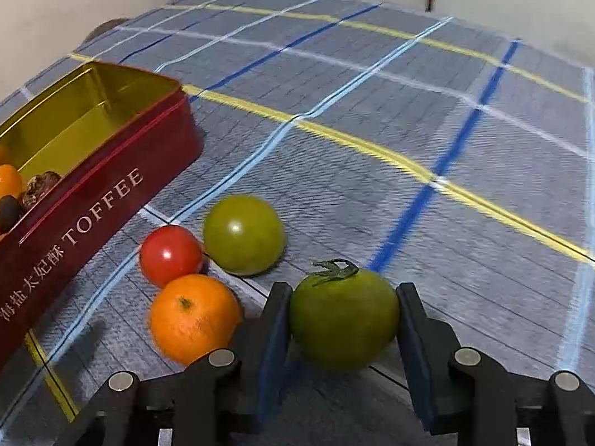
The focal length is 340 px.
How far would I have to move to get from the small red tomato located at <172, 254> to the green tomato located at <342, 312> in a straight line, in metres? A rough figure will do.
Approximately 0.08 m.
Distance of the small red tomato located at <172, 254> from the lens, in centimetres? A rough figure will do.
I'd say 13 cm.
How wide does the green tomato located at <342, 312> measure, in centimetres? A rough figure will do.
About 3 cm, judging by the image.
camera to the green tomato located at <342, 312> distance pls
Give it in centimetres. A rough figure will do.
Roughly 10 cm.
